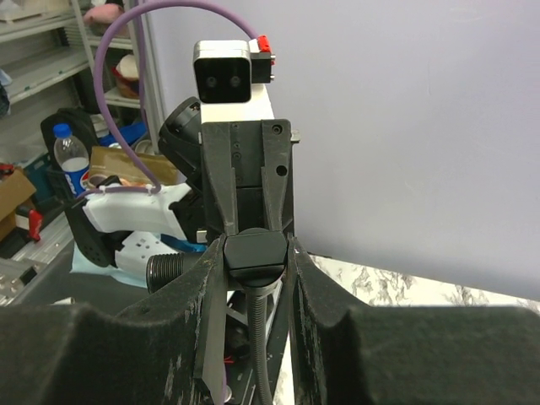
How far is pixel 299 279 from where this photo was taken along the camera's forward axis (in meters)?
0.096

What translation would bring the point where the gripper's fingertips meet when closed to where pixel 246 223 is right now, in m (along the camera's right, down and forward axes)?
(-0.014, -0.005, 0.108)

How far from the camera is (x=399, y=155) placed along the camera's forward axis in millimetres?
605

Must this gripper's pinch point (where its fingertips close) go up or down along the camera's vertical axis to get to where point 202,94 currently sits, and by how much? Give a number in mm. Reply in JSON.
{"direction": "up", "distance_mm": 105}

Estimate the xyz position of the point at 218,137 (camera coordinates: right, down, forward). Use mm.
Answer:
(-39, -49, 240)

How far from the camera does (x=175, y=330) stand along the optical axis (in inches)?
2.56

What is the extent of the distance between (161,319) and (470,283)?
2.761ft

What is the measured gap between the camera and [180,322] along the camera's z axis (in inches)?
2.67

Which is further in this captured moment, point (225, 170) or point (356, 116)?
point (356, 116)

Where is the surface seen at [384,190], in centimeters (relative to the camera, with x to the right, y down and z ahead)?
(22.2, -2.8, 65.7)

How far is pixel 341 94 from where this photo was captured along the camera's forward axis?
22.24 inches

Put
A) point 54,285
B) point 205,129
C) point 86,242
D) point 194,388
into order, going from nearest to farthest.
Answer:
point 194,388
point 205,129
point 86,242
point 54,285

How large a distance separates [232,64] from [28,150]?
8.374 feet

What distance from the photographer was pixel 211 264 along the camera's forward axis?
0.111 m

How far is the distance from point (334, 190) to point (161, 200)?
381 millimetres

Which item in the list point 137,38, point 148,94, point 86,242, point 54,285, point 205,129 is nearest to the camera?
point 205,129

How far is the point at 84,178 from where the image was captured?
2.517 feet

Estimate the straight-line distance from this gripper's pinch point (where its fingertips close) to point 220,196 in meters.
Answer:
0.079

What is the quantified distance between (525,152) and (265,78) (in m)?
0.513

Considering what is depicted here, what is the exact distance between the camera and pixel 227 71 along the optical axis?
9.56 inches

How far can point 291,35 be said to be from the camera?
20.86 inches

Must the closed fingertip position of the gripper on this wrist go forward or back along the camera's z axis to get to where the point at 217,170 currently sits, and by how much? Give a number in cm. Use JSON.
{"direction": "forward", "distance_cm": 8.1}

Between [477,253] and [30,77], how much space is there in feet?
8.254

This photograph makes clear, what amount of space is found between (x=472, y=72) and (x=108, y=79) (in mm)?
2542

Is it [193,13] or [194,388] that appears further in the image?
[193,13]

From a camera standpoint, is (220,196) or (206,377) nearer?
(206,377)

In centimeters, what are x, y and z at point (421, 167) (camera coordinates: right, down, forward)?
(27.5, -6.8, 60.8)
